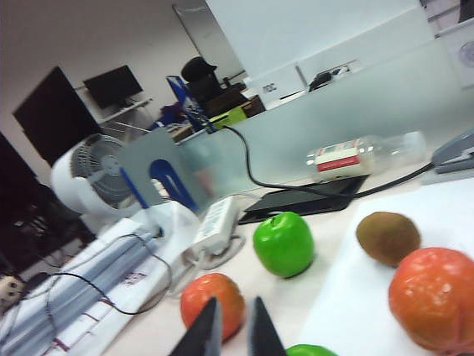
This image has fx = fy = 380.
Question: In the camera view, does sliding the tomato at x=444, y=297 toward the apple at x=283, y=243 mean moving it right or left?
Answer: left

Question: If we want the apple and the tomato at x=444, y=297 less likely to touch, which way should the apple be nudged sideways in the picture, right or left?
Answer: left

